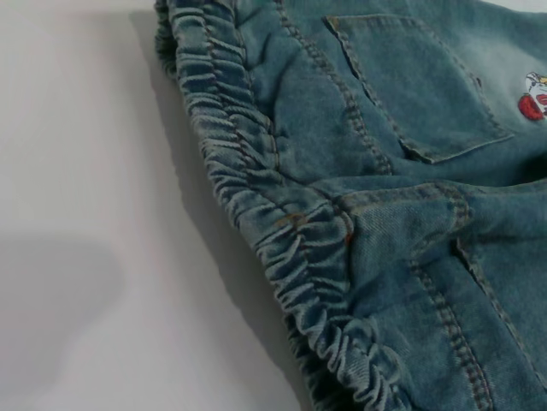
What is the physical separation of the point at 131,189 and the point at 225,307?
6.2 centimetres

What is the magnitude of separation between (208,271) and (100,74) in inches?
4.04

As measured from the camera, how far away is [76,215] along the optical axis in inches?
7.86

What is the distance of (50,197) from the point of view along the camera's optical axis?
0.647 ft

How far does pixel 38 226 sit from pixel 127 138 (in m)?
0.057

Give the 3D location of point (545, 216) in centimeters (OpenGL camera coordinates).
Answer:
(12.8, -0.4, -24.3)

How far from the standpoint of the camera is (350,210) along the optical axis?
0.184 meters

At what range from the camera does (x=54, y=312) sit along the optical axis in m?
0.178

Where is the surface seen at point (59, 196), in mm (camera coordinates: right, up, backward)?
(-79, 4, -199)

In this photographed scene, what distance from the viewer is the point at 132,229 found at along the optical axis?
0.682 feet

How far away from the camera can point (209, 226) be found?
22.3cm

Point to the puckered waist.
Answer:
(257,189)

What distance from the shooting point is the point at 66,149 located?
21.0 centimetres

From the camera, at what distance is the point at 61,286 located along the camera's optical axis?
18.4 centimetres

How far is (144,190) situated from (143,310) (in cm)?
5.2
